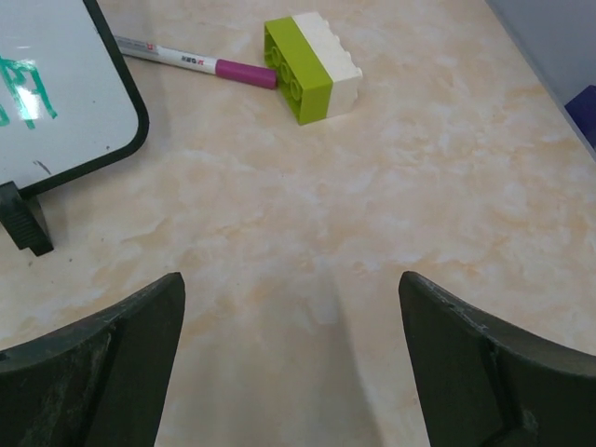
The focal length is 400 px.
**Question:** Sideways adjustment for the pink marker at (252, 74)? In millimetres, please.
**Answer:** 30 left

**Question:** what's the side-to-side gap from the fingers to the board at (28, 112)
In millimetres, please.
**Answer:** 130 left

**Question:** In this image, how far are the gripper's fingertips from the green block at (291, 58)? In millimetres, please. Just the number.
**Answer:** 161

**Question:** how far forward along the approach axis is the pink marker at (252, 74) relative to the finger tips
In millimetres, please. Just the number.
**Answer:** 172

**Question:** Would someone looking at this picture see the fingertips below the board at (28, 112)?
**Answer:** yes

